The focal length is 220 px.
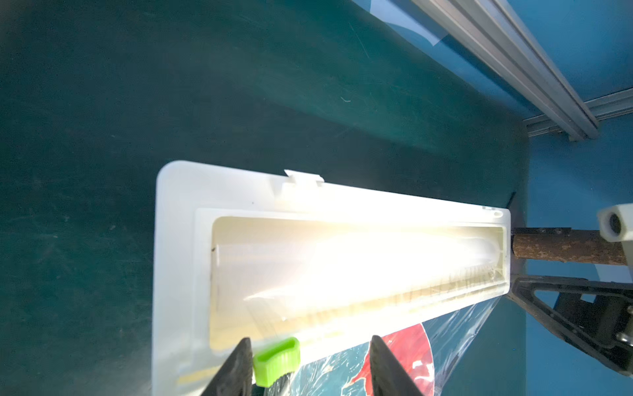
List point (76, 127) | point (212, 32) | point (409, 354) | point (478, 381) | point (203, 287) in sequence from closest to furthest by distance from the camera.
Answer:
point (203, 287) < point (76, 127) < point (212, 32) < point (409, 354) < point (478, 381)

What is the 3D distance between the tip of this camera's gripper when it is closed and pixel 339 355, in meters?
0.134

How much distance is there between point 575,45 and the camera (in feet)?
0.947

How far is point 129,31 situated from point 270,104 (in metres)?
0.093

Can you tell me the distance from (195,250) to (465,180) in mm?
390

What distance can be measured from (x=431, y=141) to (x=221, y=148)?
0.272m

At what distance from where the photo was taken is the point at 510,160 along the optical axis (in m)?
0.442

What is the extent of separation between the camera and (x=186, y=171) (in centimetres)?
9.0

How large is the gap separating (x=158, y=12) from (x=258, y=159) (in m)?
0.106

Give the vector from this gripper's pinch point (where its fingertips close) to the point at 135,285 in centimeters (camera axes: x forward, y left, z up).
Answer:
(4.3, 11.2, 0.6)

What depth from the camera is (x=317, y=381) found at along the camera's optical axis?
194 millimetres

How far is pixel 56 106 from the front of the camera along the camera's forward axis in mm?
120

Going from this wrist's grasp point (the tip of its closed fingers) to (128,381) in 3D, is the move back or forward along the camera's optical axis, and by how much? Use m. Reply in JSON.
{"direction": "forward", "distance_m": 0.041}

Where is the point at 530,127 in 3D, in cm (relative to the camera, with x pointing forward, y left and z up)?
(49.6, -49.0, 17.4)

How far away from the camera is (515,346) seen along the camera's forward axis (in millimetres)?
463

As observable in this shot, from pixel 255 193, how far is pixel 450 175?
0.323 metres

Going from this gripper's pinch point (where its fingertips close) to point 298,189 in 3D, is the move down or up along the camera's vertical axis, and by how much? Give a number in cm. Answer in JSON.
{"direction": "up", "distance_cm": 6.0}

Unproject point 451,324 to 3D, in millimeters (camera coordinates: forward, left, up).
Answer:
(325, -204, -158)

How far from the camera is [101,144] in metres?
0.130

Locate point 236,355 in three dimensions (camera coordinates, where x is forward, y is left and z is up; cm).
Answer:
(7.9, 2.7, -4.9)

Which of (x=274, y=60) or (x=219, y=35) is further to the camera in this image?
(x=274, y=60)

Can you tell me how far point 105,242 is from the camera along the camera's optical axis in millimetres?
131

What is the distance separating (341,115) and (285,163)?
8.0 centimetres

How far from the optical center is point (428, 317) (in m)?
0.176

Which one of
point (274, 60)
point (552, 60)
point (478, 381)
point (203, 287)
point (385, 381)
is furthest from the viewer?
point (478, 381)

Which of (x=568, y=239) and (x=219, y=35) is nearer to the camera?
(x=219, y=35)

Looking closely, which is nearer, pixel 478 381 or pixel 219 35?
pixel 219 35
